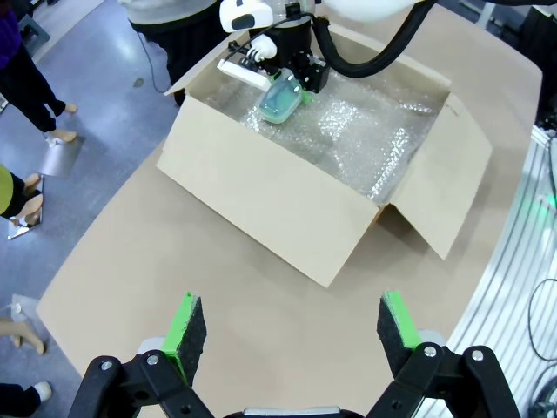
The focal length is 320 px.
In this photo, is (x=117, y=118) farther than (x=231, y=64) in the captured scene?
Yes

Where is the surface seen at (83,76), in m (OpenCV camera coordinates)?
(-1.467, -1.040, 1.910)

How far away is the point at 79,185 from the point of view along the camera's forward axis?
5.109 feet

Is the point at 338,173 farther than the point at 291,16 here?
Yes

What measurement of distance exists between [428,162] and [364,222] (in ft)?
0.438

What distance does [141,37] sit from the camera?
6.545 feet

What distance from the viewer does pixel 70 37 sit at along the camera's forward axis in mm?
2163

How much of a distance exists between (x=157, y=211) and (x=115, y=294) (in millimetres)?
159

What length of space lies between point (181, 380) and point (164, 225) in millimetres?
442

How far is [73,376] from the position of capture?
47.47 inches

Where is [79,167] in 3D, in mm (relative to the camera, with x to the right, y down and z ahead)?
(-1176, -274, 1603)

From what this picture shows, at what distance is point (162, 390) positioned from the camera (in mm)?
79

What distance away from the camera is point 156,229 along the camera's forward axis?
494 mm

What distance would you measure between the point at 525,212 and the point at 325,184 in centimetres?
58.2

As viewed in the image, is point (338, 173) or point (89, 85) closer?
point (338, 173)

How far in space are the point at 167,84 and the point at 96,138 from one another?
21.72 inches

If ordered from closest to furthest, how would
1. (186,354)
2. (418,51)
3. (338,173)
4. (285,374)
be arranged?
(186,354) < (285,374) < (338,173) < (418,51)

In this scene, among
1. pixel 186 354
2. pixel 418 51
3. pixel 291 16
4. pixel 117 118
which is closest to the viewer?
pixel 186 354

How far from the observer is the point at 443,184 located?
16.15 inches

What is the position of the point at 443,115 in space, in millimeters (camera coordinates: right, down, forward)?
(254, -151, 423)

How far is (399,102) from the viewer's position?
0.528 meters

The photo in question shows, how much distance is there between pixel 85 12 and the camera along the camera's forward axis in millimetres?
2266

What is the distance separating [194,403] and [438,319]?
0.448m
